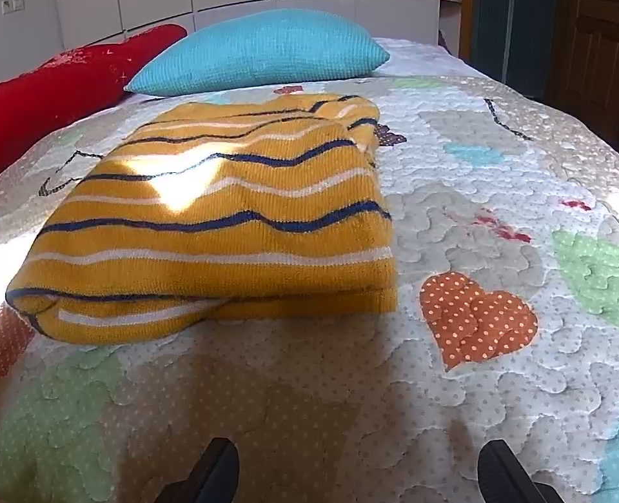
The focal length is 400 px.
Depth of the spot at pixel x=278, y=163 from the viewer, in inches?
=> 7.8
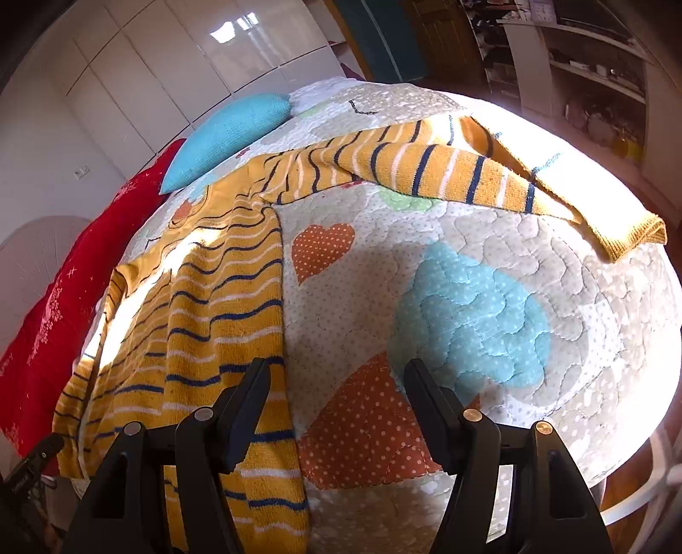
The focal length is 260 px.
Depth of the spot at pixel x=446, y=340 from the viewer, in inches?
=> 4.7
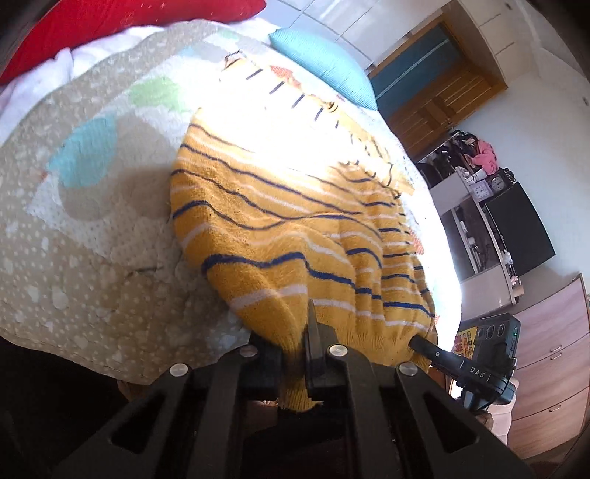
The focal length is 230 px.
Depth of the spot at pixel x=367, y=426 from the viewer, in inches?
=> 1.7
